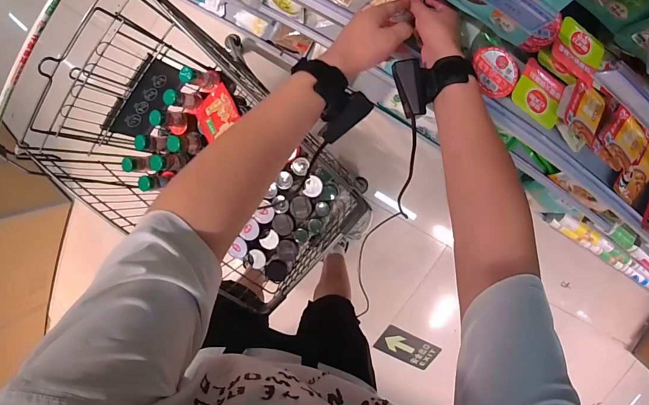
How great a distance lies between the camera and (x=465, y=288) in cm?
33.6

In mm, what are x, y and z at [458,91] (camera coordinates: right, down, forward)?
(150, -121, 374)

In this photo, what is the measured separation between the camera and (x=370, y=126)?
4.578ft

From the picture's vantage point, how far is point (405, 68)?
0.398 m

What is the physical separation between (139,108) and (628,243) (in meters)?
1.602

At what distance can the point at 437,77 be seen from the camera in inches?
15.53

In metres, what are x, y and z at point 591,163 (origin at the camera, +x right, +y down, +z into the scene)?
(0.454, -0.048, 0.499)

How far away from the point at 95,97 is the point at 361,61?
645 millimetres

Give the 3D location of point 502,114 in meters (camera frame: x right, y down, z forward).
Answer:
(0.278, -0.130, 0.509)

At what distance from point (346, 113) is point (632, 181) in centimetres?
55.4

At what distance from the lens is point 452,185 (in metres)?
0.370

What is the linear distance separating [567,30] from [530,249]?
1.137ft

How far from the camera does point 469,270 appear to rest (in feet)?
1.109

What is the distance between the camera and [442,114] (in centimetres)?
39.3

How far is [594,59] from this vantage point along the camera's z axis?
414 millimetres

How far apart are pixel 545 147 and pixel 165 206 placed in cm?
56.5

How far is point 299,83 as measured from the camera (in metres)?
0.343

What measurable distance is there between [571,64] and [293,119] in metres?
0.409
